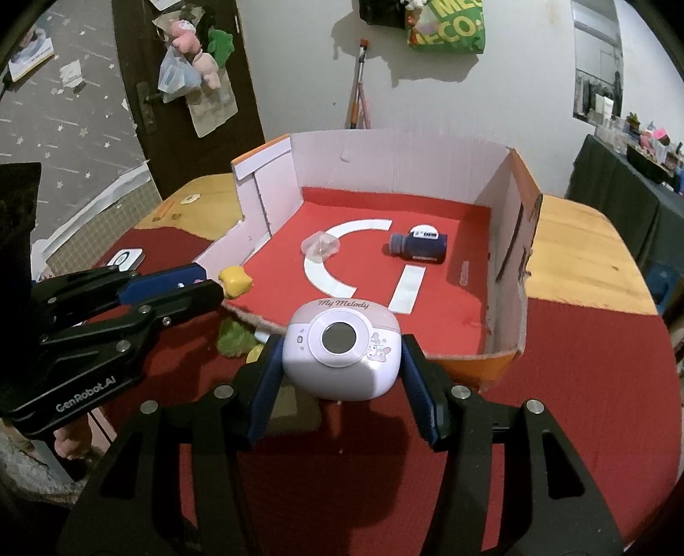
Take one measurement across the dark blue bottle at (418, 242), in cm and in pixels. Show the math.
Physical span ≈ 5.8 cm
Edges: (389, 239), (447, 246)
Span in the image = sqrt((447 - 389)^2 + (246 - 239)^2) = 58 px
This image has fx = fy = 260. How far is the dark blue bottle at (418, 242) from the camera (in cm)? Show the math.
Distance = focal length * physical span / span in the image = 260 * 5.8 / 58 = 26.0 cm
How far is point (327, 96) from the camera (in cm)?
117.4
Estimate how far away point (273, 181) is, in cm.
30.8
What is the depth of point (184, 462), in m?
0.137
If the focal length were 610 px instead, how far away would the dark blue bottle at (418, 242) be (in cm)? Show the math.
Distance = focal length * physical span / span in the image = 610 * 5.8 / 58 = 61.0 cm
